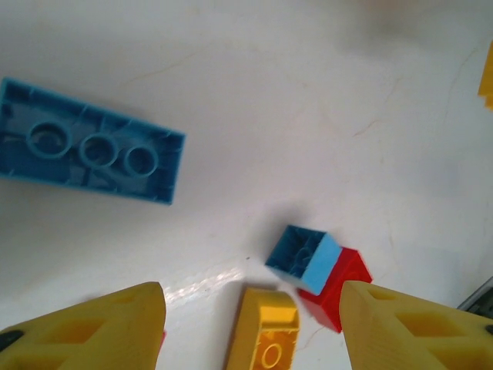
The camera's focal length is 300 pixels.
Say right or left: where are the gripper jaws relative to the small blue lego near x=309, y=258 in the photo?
left

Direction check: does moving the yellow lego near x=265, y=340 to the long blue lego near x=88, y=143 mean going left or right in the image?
left

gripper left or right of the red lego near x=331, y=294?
left

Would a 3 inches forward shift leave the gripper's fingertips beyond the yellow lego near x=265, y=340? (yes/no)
Yes.

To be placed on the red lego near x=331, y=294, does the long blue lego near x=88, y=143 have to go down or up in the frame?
down

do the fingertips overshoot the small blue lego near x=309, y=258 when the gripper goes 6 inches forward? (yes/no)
Yes.

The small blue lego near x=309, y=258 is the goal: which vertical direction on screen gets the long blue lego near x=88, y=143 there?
down

